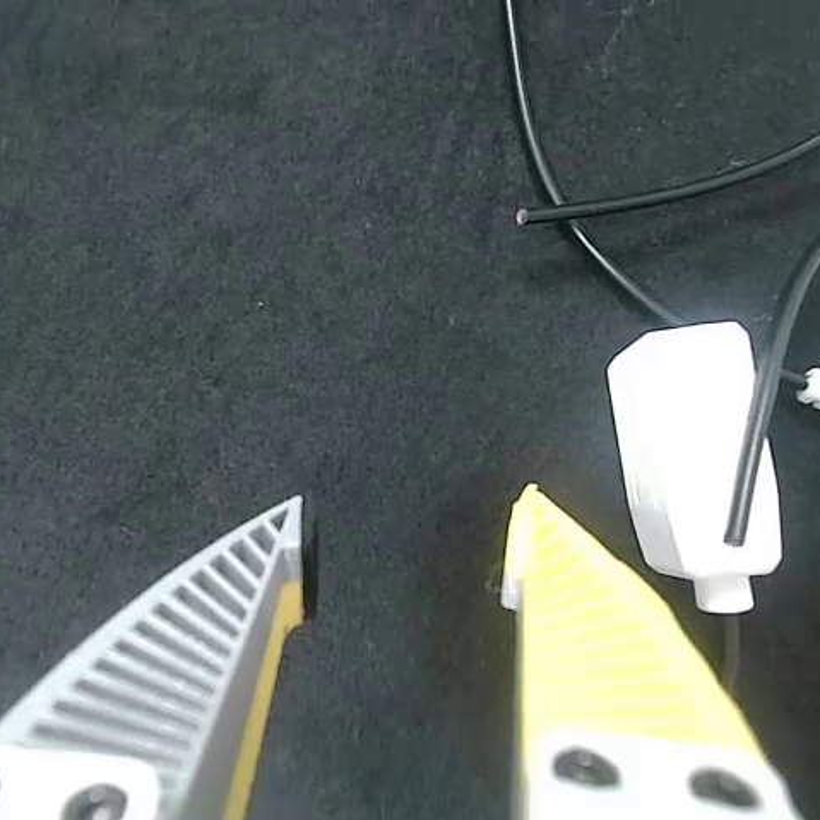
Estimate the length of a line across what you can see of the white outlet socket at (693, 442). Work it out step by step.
Real size: about 5.7 cm
Edge pixels: (673, 326), (723, 613)
Apparent size = sqrt((723 - 673)^2 + (613 - 326)^2) = 291 px
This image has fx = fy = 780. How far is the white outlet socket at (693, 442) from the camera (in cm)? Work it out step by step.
Depth = focal length * real size / apparent size = 780 * 5.7 / 291 = 15.3 cm
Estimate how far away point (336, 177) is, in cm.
18.8
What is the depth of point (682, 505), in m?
0.148
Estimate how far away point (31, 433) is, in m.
0.179
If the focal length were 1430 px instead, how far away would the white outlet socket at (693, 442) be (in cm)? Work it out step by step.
Depth = focal length * real size / apparent size = 1430 * 5.7 / 291 = 28.0 cm
